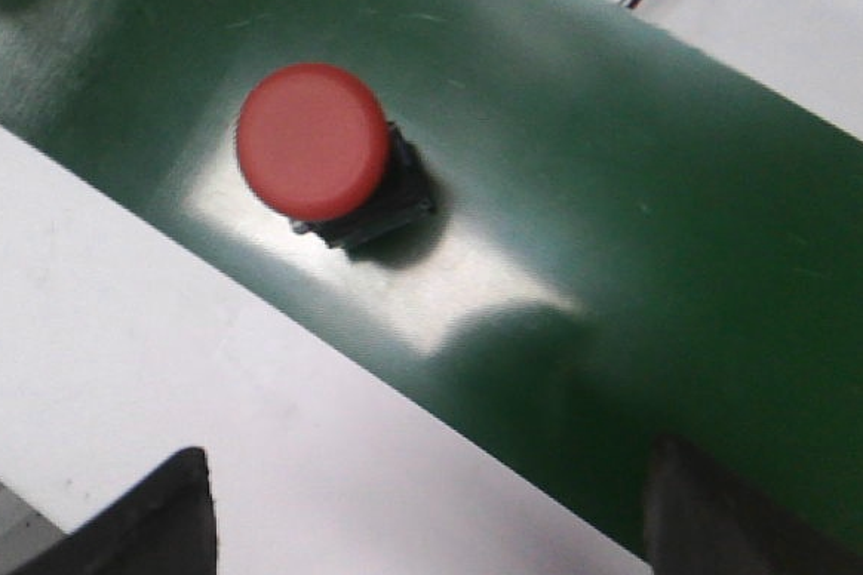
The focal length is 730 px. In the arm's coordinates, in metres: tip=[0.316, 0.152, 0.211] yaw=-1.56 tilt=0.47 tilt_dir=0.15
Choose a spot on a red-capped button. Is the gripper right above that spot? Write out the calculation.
Red-capped button: at (313, 144)
Going straight down, the gripper lands at: (469, 434)
Gap right in the picture ≈ -0.025 m
Gap up in the picture ≈ 0.065 m
Picture right, in the arm's axes = (cos(yaw), sin(yaw)) = (cos(-1.56), sin(-1.56)) = (0.011, -1.000)
Picture up, in the arm's axes = (-sin(yaw), cos(yaw)) = (1.000, 0.011)
Move = gap right · picture right + gap up · picture up = -0.025 · (0.011, -1.000) + 0.065 · (1.000, 0.011) = (0.065, 0.026) m
New position = tip + move = (0.316, 0.152) + (0.065, 0.026) = (0.381, 0.178) m
Distance to move = √(0.065² + 0.026²) = 0.070 m
Lined up (within 0.02 m)? 0.070 ≥ 0.02, so no
